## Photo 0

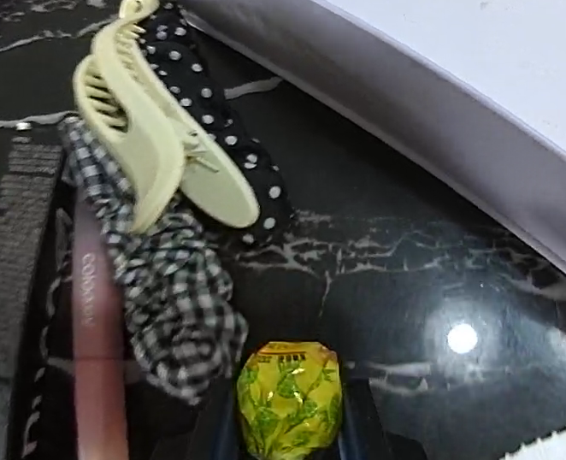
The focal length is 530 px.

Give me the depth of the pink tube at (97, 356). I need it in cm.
14.9
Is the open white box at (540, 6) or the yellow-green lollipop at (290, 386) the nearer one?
yellow-green lollipop
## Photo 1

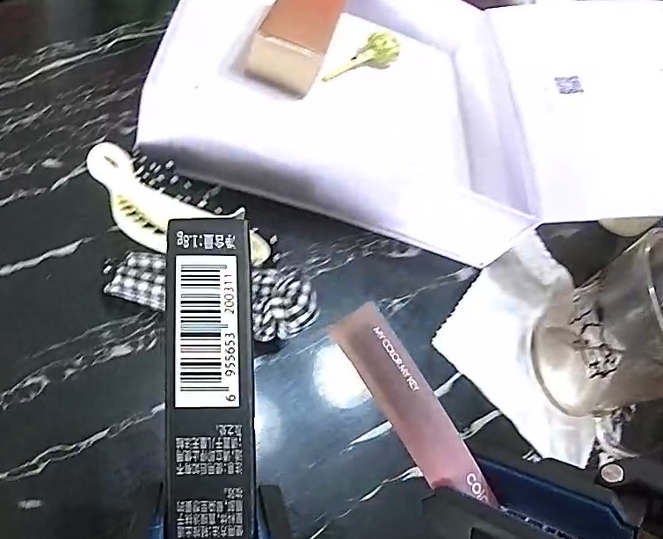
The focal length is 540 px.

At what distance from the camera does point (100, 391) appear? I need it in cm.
21.7
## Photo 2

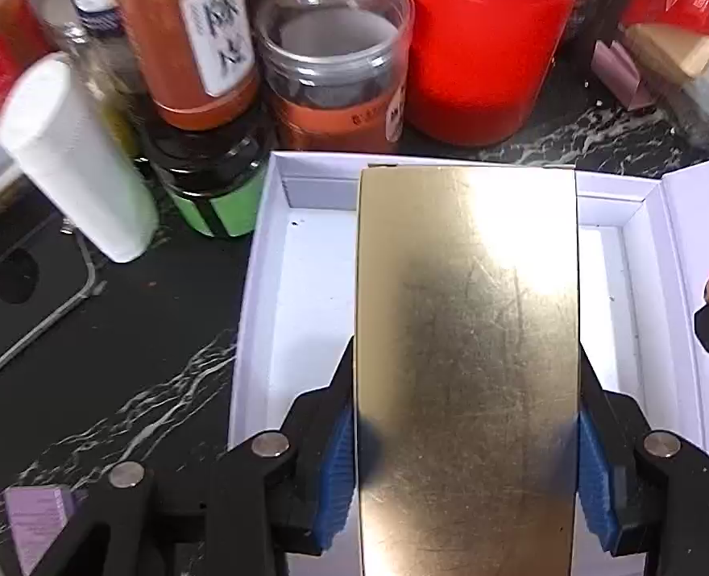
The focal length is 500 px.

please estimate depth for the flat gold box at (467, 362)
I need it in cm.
8.9
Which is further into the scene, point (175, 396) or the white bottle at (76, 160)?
point (175, 396)
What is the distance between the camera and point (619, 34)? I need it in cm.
29.4
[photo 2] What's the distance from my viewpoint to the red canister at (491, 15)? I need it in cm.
20.8
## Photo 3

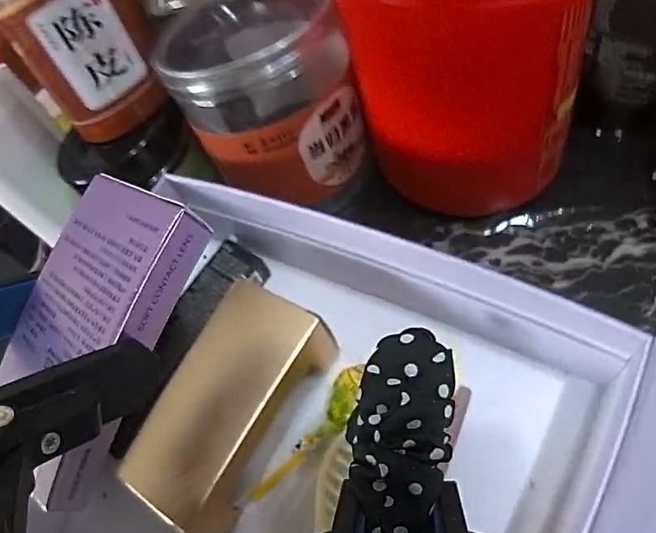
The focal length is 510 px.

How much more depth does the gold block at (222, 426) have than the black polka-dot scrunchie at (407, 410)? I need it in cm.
7.5
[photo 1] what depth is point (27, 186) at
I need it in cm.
24.9
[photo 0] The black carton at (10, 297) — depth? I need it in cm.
15.2
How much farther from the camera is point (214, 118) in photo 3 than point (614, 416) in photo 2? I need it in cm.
12.4
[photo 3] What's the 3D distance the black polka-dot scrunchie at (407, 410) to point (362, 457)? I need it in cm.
1.4
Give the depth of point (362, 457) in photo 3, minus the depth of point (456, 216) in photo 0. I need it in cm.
-5.7
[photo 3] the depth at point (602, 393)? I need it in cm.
18.3
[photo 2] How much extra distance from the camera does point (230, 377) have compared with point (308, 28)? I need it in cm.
6.4
